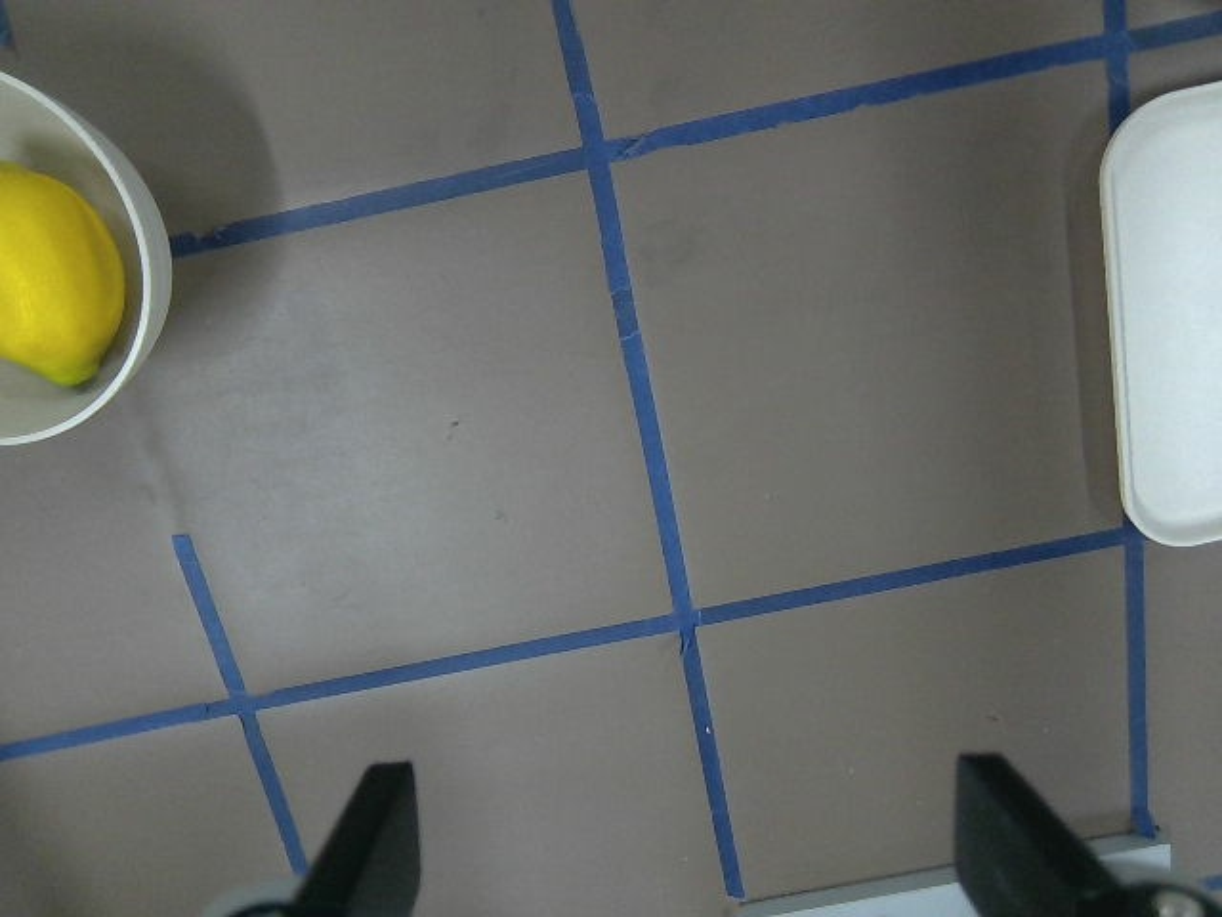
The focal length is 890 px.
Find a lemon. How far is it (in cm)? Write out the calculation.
Position in the image: (62, 268)
Edge pixels: (62, 184), (62, 384)
Size in the image = 384 - 184 = 200 px
Actual size: about 8.6 cm
Distance = focal length * actual size / size in the image = 890 * 8.6 / 200 = 38.3 cm
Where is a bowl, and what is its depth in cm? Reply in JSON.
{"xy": [48, 138], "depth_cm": 40.1}
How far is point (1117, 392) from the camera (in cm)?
43.8
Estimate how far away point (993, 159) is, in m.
0.408
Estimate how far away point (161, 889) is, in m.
0.523
